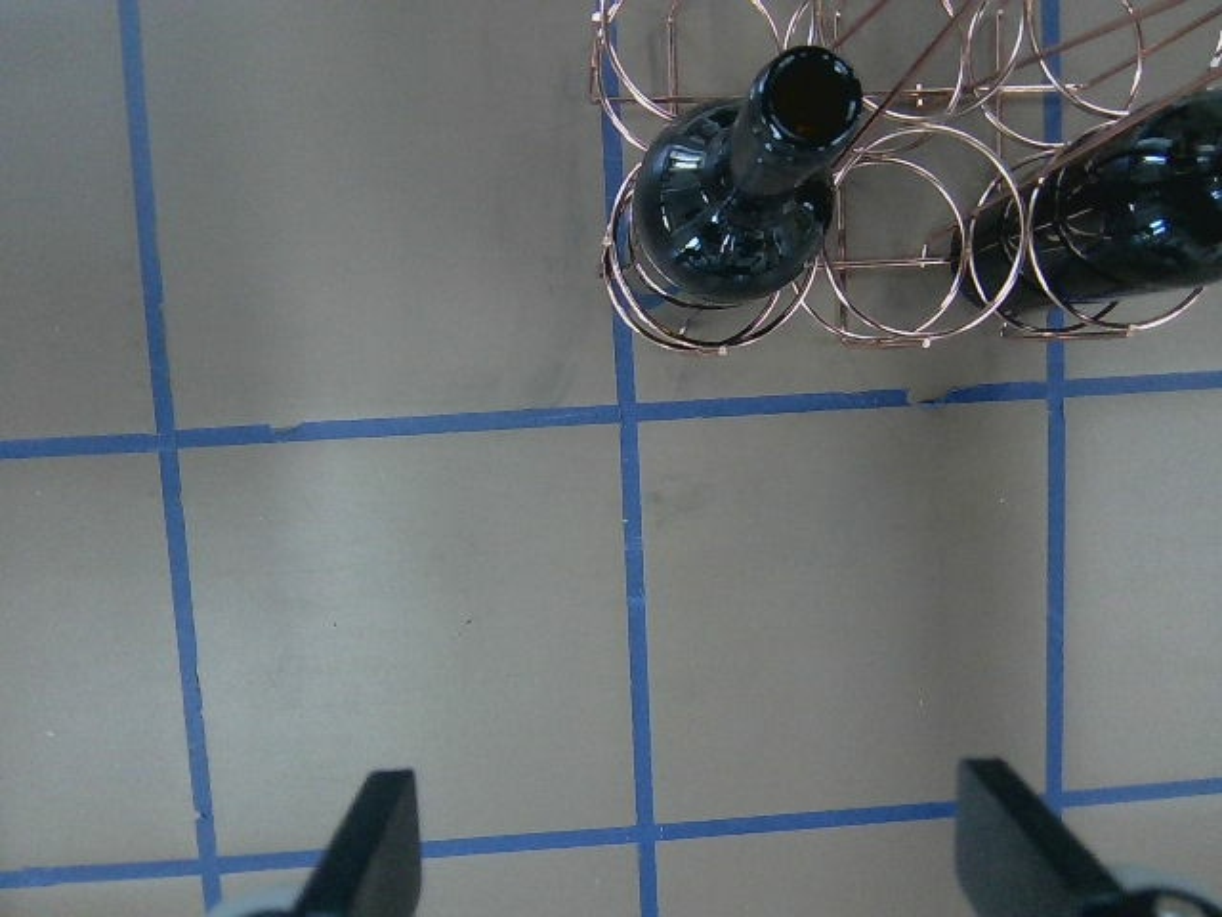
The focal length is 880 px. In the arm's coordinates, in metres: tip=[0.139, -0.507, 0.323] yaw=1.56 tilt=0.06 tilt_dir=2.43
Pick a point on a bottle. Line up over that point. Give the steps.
Bottle: at (732, 199)
Spot straight below the gripper: (615, 538)
Offset right in the picture ≈ 0.033 m
Offset up in the picture ≈ 0.135 m
Picture right, in the arm's axes = (cos(yaw), sin(yaw)) = (cos(1.56), sin(1.56)) = (0.011, 1.000)
Picture up, in the arm's axes = (-sin(yaw), cos(yaw)) = (-1.000, 0.011)
Move = offset right × picture right + offset up × picture up = 0.033 × (0.011, 1.000) + 0.135 × (-1.000, 0.011) = (-0.135, 0.034) m
Target = tip + move = (0.139, -0.507) + (-0.135, 0.034) = (0.004, -0.473) m
Distance to move = √((-0.135)² + 0.034²) = 0.139 m
Lined up before moving (within 0.02 m)? 0.139 ≥ 0.02, so no
